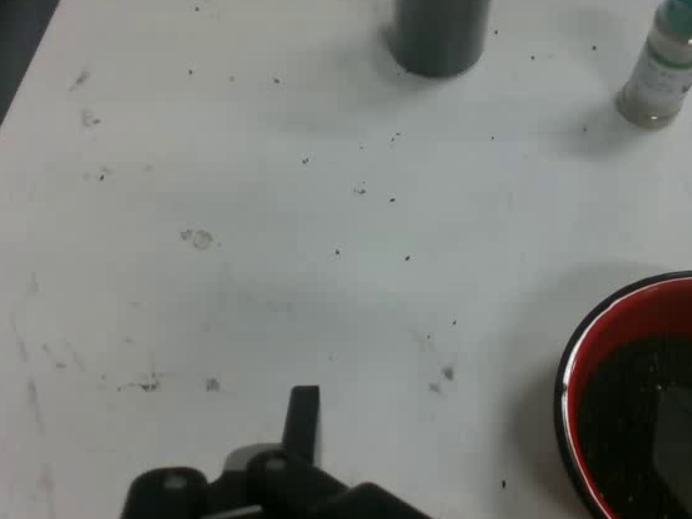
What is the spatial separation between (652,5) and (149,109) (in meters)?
0.36

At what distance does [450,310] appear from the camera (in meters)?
0.44

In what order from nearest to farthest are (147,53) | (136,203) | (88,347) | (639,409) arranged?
(639,409)
(88,347)
(136,203)
(147,53)

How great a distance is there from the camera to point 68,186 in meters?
0.49

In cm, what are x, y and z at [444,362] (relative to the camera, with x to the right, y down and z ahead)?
(5.5, 5.8, 42.2)

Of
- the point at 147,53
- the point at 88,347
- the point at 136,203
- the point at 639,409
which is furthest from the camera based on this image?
the point at 147,53

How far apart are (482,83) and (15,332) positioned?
33.3cm

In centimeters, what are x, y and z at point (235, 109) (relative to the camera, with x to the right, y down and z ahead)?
(-7.4, -10.1, 51.4)

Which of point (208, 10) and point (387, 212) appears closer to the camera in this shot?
point (387, 212)

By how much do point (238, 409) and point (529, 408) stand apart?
0.16 m

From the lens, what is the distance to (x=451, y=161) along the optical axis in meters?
0.49

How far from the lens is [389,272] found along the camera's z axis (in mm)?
450

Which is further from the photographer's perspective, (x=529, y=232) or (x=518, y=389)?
(x=529, y=232)

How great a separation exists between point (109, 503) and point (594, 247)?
307 millimetres

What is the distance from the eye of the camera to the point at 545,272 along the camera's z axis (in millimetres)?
446

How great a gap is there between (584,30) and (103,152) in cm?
33.8

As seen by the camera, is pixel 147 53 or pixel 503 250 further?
pixel 147 53

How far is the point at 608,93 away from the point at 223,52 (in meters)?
0.26

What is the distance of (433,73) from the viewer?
515 millimetres

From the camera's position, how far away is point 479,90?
0.51 meters

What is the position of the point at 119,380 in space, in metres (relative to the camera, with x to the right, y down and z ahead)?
(-0.126, 0.068, 0.426)

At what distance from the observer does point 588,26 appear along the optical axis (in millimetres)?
534

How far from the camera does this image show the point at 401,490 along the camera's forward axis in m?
0.39
